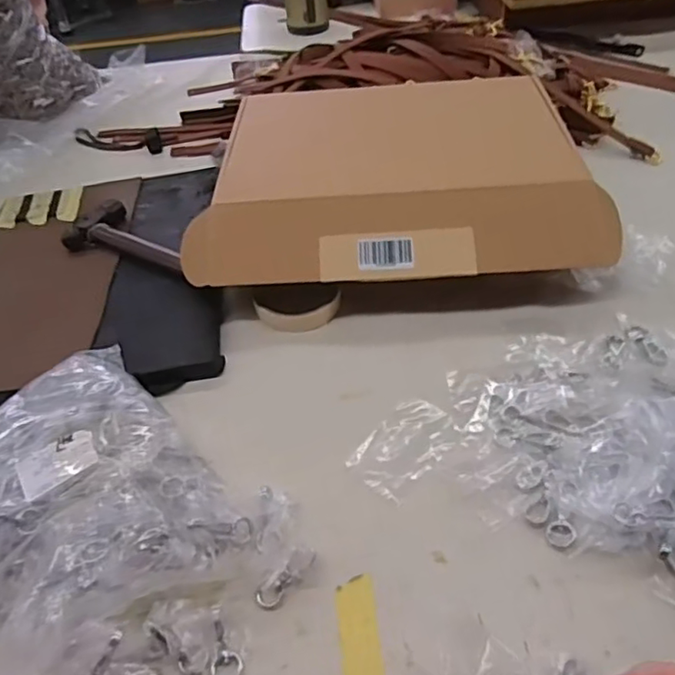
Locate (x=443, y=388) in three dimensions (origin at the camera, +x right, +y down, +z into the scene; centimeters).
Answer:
(8.7, 4.2, 49.8)

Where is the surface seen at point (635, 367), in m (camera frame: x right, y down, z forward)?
(0.246, 0.025, 0.502)

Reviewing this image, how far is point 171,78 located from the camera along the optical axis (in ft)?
3.338

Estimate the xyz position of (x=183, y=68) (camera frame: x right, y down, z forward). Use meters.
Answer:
(-0.266, -0.463, 1.037)

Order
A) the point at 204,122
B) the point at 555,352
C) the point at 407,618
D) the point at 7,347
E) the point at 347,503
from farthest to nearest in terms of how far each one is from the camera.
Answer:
the point at 204,122
the point at 7,347
the point at 555,352
the point at 347,503
the point at 407,618

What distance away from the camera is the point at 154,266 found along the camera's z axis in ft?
2.029

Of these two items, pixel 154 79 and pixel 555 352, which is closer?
pixel 555 352

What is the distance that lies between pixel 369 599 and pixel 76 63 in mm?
961

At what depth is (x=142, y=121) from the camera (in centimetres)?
93.2

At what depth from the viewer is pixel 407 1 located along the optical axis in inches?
48.72

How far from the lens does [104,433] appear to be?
0.431 m

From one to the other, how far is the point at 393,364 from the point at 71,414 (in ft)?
0.856

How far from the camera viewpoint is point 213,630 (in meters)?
0.371

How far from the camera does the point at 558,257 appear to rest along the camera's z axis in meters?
0.557

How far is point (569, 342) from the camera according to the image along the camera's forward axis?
0.534 metres

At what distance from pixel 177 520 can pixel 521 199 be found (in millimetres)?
402

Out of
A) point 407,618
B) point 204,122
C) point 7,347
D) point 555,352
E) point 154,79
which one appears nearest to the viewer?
point 407,618

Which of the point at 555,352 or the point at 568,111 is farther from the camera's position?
the point at 568,111

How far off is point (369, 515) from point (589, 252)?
1.035ft

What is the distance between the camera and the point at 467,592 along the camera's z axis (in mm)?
387

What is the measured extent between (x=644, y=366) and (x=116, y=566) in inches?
16.75

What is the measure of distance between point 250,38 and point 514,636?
123.6 cm

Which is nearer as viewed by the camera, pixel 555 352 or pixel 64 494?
pixel 64 494
